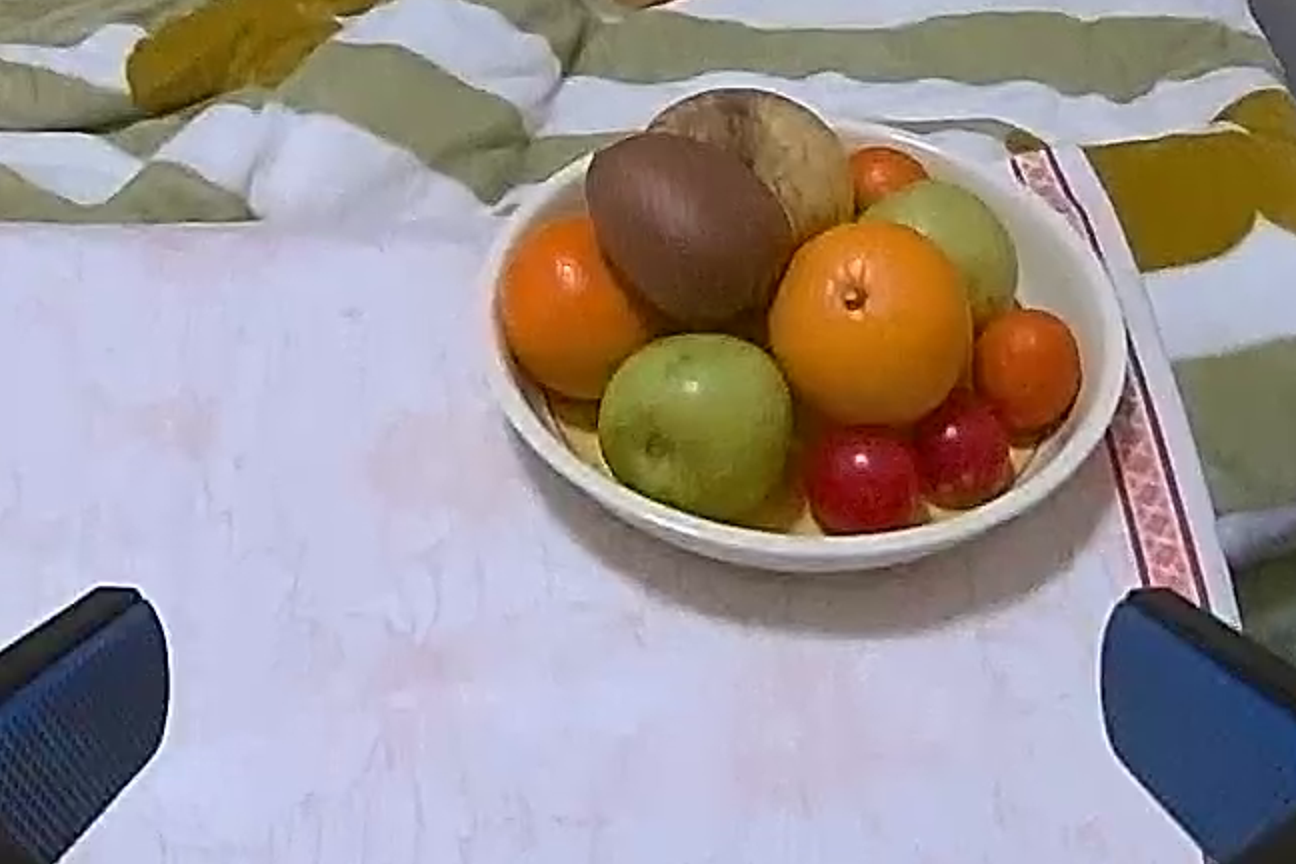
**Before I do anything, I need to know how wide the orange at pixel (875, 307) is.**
5.6cm

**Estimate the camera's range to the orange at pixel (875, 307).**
40.4cm

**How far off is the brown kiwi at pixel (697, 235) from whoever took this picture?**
41.5cm

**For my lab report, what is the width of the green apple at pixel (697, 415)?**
5.3cm

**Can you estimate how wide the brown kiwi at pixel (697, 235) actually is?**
6.3cm

